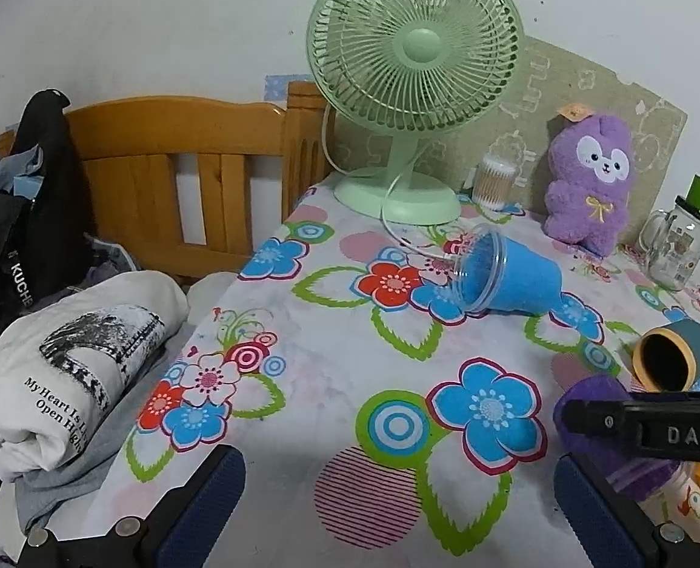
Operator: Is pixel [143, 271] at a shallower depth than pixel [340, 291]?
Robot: no
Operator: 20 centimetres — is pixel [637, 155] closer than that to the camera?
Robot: no
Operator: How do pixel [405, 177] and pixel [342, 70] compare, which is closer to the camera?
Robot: pixel [342, 70]
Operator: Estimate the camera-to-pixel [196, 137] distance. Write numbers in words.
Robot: fifty-seven centimetres
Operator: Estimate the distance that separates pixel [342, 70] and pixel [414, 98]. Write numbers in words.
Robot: eight centimetres
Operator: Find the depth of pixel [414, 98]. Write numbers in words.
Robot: thirty-three centimetres
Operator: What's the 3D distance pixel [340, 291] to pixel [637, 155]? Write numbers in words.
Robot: fifty-five centimetres
